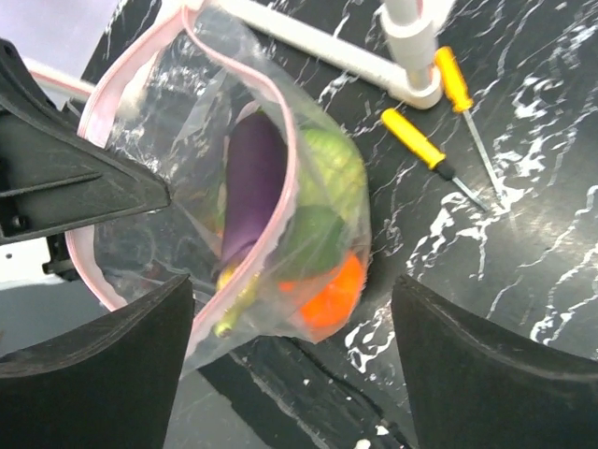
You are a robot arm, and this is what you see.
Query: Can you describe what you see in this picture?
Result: A clear plastic bag with a pink rim holds colorful produce-like items on a dark marble-patterned surface, with two yellow-handled screwdrivers nearby and black gripper parts at the edges.
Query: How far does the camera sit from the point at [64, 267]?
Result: 42.1 cm.
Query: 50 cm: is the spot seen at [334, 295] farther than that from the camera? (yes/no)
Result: No.
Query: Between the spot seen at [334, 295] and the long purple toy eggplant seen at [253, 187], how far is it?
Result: 11.6 cm.
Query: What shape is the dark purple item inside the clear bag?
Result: Long and rounded
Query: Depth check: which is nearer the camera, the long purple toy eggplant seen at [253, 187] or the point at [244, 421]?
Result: The long purple toy eggplant seen at [253, 187].
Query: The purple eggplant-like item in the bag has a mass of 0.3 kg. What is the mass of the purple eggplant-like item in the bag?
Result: Its mass is 0.3 kg.
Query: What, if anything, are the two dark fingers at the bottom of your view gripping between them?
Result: Nothing
